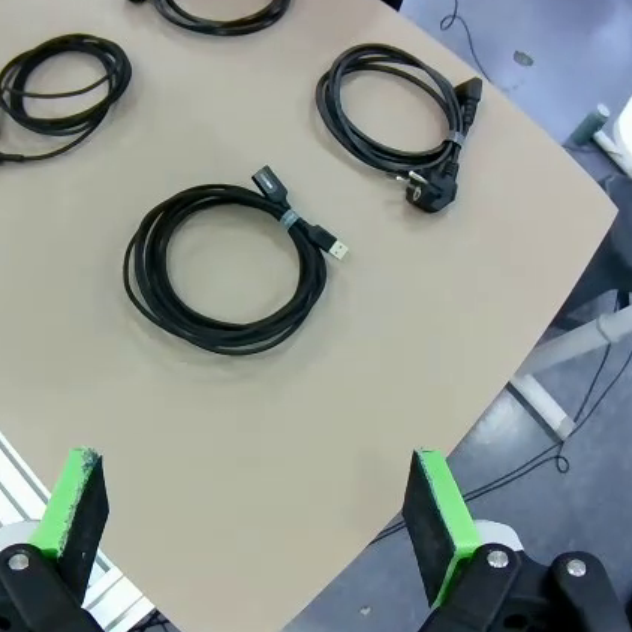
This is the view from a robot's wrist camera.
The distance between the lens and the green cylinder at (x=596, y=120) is 1399 mm.
